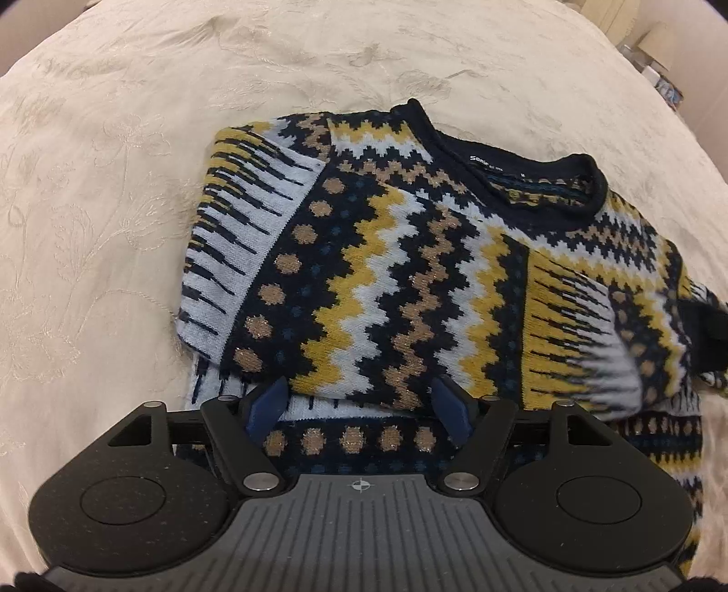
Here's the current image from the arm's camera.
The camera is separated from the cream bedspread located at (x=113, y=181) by 164mm.
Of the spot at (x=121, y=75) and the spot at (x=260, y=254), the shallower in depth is the spot at (x=260, y=254).
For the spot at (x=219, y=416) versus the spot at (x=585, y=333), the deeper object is the spot at (x=585, y=333).
